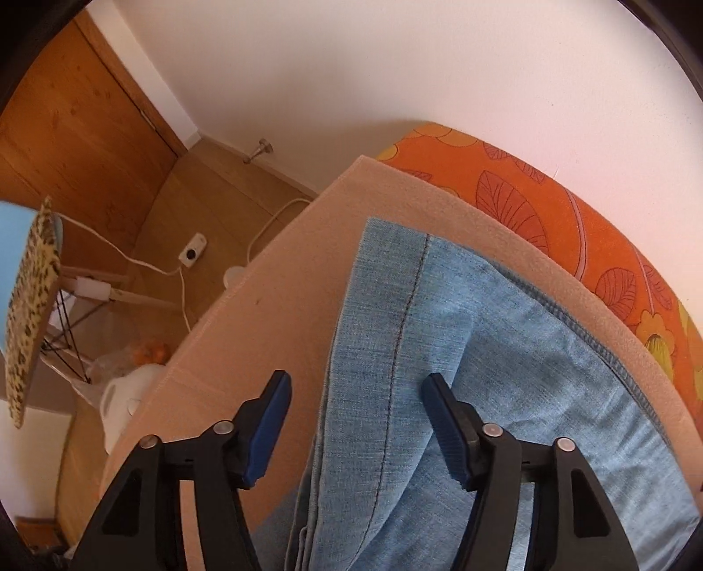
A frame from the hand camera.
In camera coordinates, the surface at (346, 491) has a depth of 8.3 centimeters.
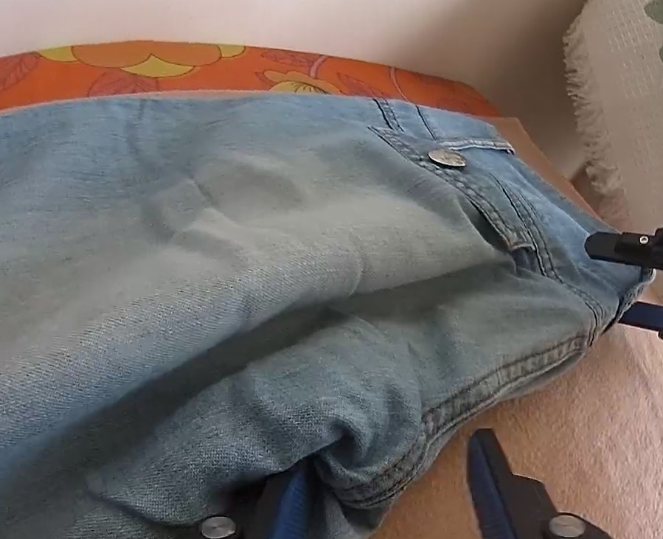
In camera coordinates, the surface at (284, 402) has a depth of 11.0 centimeters.
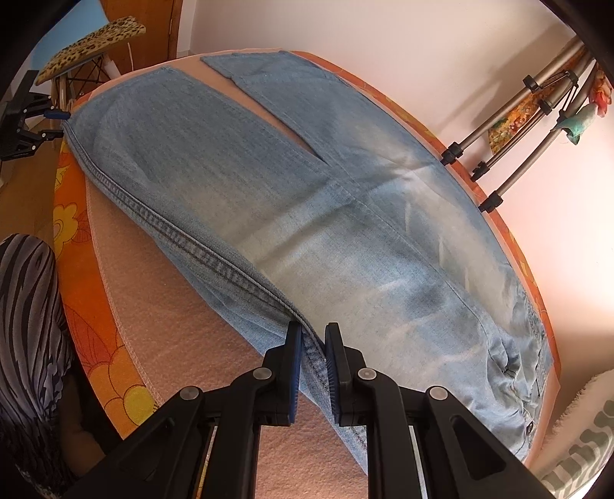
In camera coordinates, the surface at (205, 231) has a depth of 12.4 centimeters.
